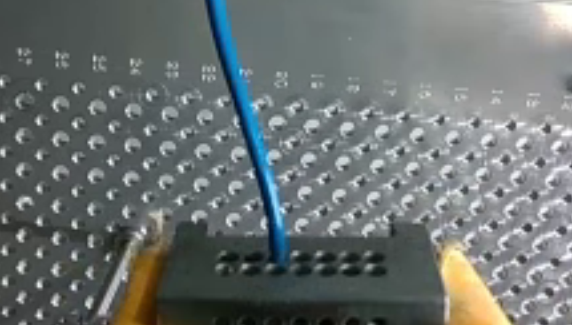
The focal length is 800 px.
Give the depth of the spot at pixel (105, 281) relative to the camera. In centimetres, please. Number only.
44.3
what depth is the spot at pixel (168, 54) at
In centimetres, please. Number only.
43.5
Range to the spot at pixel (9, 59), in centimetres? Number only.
43.6
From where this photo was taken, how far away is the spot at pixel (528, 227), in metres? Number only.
0.469
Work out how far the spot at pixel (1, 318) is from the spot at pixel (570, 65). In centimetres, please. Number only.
36.1
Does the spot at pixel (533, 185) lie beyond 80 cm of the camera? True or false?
False
